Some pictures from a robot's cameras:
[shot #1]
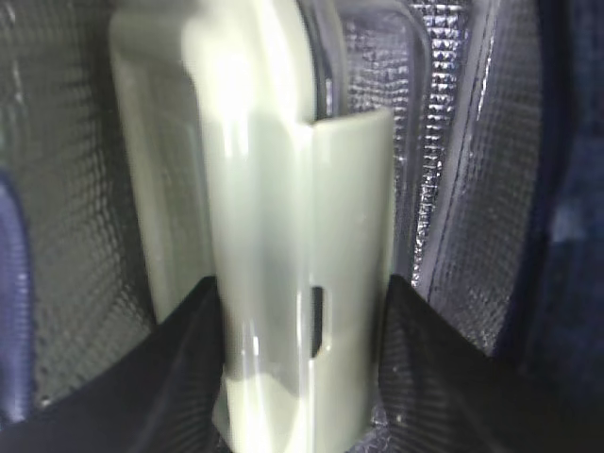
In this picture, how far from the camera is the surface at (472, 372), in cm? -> About 7.6 cm.
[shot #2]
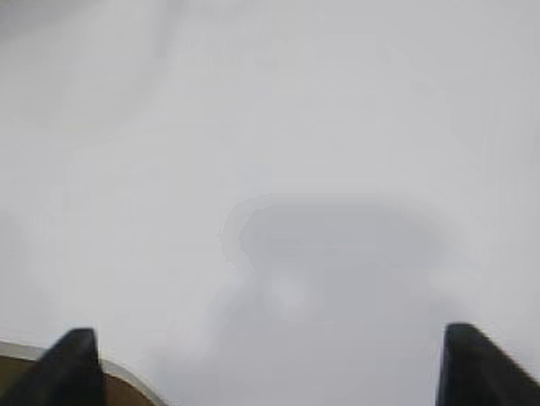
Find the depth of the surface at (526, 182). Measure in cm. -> About 42.9 cm.
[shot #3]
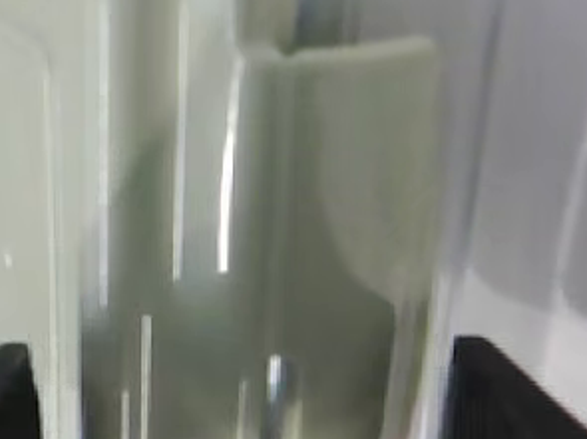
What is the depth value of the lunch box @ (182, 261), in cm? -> About 10.2 cm.
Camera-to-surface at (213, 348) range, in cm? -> About 10.4 cm.
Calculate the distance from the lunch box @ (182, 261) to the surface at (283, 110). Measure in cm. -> About 2.1 cm.
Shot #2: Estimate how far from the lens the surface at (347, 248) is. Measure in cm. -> About 40.2 cm.
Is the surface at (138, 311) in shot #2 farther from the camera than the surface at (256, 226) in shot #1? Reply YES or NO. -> YES.
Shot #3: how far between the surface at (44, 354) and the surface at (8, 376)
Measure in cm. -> About 2.2 cm.
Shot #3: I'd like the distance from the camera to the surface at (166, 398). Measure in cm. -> About 10.8 cm.
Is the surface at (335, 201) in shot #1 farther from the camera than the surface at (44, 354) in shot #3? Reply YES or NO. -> NO.
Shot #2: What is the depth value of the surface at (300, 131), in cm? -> About 44.1 cm.
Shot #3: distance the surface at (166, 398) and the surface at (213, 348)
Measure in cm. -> About 0.9 cm.
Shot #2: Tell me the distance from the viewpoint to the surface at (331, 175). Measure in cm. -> About 42.6 cm.
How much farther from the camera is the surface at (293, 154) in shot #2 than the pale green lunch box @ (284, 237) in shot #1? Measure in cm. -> 33.9 cm.
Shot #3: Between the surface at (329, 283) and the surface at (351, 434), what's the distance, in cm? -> About 2.0 cm.
